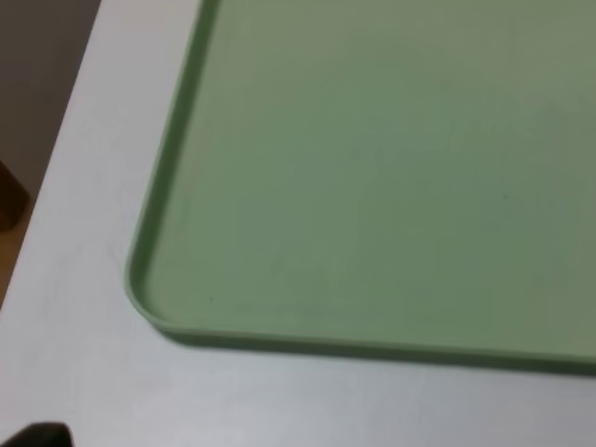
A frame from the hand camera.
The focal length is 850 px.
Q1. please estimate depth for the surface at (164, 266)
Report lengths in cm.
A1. around 43.1 cm

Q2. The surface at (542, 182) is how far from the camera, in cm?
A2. around 41.5 cm

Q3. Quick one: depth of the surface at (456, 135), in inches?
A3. around 17.3 in

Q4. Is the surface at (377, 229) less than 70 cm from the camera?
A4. yes

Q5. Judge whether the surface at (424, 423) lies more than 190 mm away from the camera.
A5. yes

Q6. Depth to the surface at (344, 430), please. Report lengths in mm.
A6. around 372 mm

